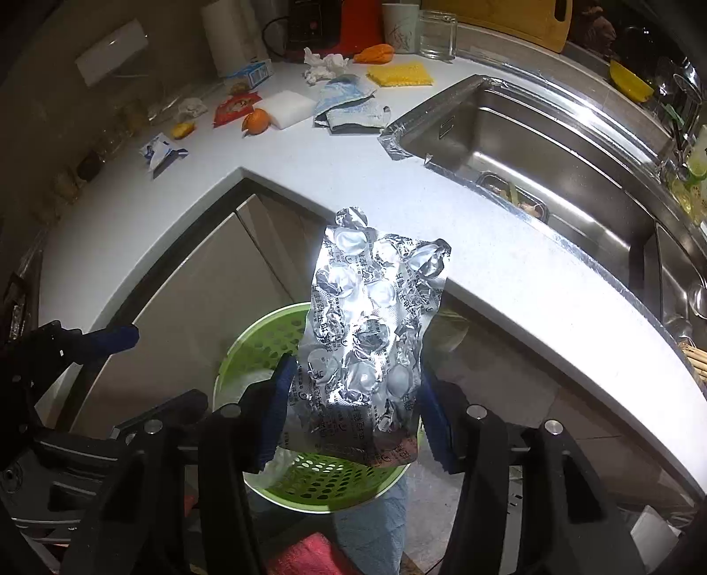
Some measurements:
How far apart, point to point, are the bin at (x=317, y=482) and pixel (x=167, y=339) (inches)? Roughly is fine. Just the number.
11
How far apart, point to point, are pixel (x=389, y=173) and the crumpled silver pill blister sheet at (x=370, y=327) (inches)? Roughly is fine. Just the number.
7
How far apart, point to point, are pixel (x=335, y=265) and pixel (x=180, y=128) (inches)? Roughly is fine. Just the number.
18
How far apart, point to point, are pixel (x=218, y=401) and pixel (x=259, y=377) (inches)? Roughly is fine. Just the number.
4
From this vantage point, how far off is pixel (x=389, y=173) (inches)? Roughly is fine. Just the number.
9
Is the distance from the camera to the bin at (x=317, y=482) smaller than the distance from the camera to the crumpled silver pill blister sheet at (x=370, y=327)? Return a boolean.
False
